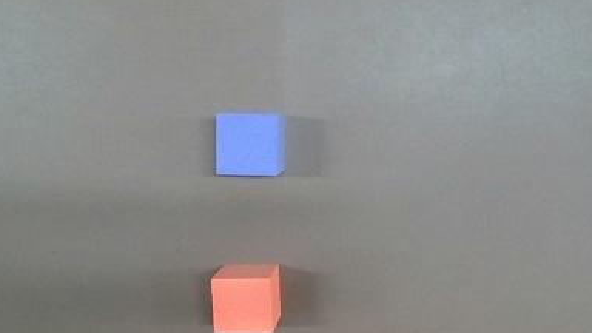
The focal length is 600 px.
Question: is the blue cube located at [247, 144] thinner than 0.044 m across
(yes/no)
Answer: No.

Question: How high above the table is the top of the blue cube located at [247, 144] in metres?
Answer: 0.061

